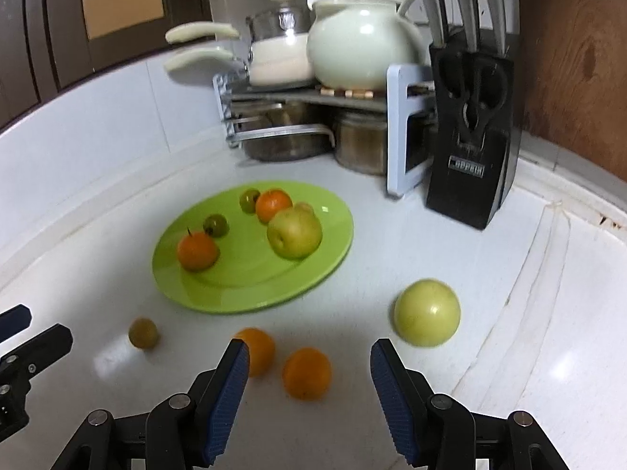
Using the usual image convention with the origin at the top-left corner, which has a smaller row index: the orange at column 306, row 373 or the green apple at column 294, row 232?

The green apple

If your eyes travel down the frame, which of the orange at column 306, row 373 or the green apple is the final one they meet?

The orange

